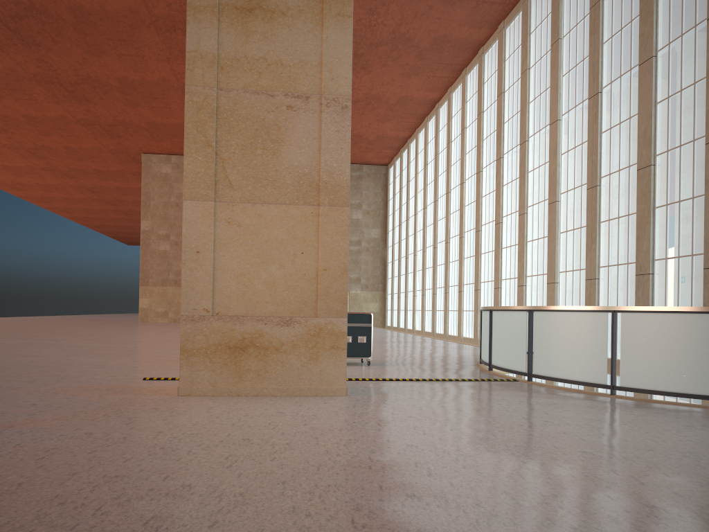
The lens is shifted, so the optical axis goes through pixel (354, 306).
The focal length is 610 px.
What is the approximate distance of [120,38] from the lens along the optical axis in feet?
118

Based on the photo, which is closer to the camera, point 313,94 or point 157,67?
point 313,94

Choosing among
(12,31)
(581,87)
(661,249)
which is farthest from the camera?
(12,31)

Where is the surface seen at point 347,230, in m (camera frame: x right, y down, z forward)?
(-0.12, -1.41, 11.41)

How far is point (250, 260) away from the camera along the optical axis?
11207 mm

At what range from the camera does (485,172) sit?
35807 millimetres

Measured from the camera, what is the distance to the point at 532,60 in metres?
29.5

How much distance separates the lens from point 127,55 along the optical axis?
38383 mm

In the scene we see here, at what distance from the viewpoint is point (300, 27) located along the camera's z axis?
11349 millimetres

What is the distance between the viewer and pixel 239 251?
11.2 meters

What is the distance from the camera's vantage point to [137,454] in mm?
6613

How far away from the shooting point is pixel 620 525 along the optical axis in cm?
464

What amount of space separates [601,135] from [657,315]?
1382cm

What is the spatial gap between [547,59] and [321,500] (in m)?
27.5

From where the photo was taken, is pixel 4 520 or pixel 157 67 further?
pixel 157 67

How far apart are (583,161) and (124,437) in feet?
72.0

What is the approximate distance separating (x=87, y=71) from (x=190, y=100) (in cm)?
3567

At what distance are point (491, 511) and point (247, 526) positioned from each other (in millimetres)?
1934

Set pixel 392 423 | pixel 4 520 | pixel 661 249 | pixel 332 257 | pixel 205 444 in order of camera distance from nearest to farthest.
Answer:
pixel 4 520 < pixel 205 444 < pixel 392 423 < pixel 332 257 < pixel 661 249

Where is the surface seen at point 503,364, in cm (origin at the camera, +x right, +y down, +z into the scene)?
(377, 146, 1550)

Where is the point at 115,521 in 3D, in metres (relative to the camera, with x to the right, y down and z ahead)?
(-1.76, 1.59, 4.52)

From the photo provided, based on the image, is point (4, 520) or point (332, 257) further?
point (332, 257)

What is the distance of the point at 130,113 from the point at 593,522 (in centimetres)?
5246
